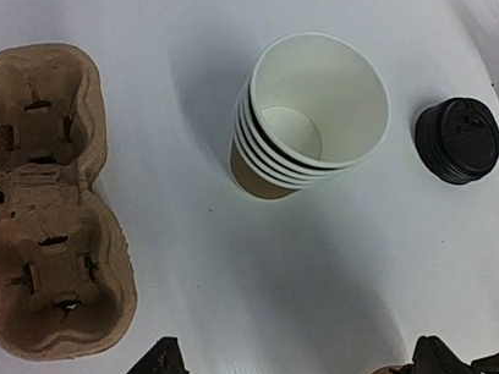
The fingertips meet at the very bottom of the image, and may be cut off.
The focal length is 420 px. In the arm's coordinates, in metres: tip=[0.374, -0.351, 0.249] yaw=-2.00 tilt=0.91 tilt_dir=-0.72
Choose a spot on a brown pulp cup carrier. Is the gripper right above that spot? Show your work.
Brown pulp cup carrier: pixel (39, 202)
Going straight down, the gripper lands at: (196, 327)
Gap right in the picture ≈ -0.114 m
Gap up in the picture ≈ 0.067 m
Picture right, in the arm's axes = (cos(yaw), sin(yaw)) = (cos(-2.00), sin(-2.00)) = (-0.416, -0.909)
Picture up, in the arm's axes = (-sin(yaw), cos(yaw)) = (0.909, -0.416)
Move = gap right * picture right + gap up * picture up = -0.114 * (-0.416, -0.909) + 0.067 * (0.909, -0.416) = (0.108, 0.076) m
Goal = tip + move = (0.374, -0.351) + (0.108, 0.076) = (0.482, -0.275) m
Length of the move = sqrt(0.108^2 + 0.076^2) = 0.132 m
Lined up (within 0.02 m)? 0.132 >= 0.02, so no
